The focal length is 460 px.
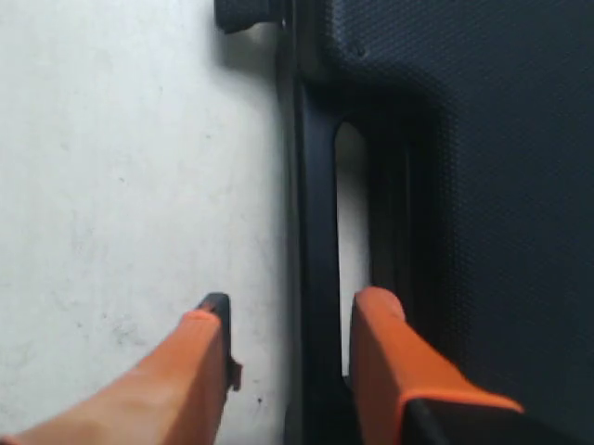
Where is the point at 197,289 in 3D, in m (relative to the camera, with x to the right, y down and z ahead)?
(-0.035, 0.031, 0.163)

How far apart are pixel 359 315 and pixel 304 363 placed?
0.039 m

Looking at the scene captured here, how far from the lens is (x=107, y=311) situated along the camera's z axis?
155mm

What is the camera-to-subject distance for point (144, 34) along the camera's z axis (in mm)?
164

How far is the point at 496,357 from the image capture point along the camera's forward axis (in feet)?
0.449

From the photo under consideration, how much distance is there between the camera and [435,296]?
0.140 metres

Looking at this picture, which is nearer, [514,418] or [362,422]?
[514,418]

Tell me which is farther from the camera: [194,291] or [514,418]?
[194,291]

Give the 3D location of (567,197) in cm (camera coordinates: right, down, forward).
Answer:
(8.5, -0.2, 14.5)

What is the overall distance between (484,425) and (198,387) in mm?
48

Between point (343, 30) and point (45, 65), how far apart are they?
10.0 cm

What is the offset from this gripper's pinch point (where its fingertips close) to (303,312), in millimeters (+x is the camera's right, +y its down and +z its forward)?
(3, 2, 20)

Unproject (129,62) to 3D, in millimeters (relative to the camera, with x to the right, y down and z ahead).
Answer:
(-58, -49, 162)

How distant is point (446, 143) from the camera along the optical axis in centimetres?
13.8

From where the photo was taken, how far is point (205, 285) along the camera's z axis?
16.4cm

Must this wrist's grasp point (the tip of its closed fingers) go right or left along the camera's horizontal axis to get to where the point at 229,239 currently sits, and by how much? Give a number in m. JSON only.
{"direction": "left", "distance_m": 0.023}

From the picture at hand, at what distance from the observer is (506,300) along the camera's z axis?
0.139 metres

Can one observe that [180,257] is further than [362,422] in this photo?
Yes

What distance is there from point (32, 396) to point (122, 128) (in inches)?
3.64

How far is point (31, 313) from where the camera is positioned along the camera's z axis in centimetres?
15.0

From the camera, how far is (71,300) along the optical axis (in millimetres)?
153

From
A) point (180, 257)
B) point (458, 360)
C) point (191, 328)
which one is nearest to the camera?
point (191, 328)

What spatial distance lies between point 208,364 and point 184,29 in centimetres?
12.4

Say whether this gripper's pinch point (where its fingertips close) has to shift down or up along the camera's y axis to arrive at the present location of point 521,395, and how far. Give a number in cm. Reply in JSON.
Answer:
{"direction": "down", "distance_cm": 2.6}

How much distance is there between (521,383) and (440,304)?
0.111 ft

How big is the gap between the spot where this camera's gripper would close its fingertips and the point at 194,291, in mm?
56

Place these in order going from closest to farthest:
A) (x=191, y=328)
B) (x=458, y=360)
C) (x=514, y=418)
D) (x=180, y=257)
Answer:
(x=514, y=418)
(x=191, y=328)
(x=458, y=360)
(x=180, y=257)
